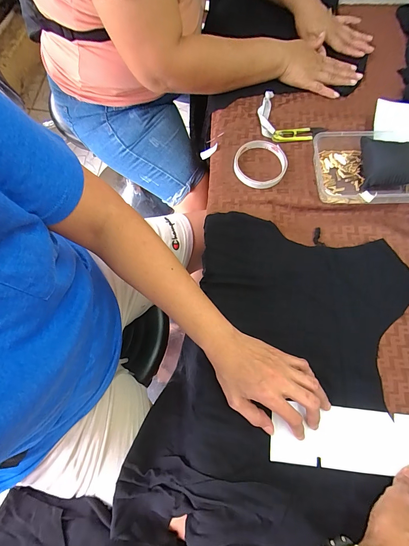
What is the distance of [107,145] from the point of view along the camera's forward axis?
65.3cm

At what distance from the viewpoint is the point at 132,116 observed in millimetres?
631

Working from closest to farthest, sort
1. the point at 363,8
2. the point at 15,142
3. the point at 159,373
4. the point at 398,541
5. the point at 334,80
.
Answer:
the point at 15,142 → the point at 398,541 → the point at 334,80 → the point at 363,8 → the point at 159,373

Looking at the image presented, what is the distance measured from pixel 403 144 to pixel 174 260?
0.40 m

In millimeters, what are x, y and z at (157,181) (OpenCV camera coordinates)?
(-115, -224, 684)

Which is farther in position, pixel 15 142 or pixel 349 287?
pixel 349 287

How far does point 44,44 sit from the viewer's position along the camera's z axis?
536 mm

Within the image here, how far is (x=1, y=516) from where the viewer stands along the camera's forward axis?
1.421 ft

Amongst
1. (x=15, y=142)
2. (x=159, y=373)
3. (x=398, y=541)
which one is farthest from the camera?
(x=159, y=373)

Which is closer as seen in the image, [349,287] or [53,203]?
[53,203]

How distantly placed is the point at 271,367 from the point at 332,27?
636mm

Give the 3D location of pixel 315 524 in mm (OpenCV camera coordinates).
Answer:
(128, 292, 323)

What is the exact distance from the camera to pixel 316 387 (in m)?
0.34

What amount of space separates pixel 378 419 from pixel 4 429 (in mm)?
417

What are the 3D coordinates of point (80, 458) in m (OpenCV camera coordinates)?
(-0.188, 0.282, 0.423)

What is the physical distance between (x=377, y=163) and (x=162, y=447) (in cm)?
56.3

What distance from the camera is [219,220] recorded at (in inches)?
17.12

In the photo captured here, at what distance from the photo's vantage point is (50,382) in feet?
0.91

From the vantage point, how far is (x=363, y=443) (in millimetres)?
358

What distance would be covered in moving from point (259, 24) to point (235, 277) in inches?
21.98

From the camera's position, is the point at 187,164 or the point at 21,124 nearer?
the point at 21,124

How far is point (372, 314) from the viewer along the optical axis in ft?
1.32

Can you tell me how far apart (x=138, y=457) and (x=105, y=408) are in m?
0.09
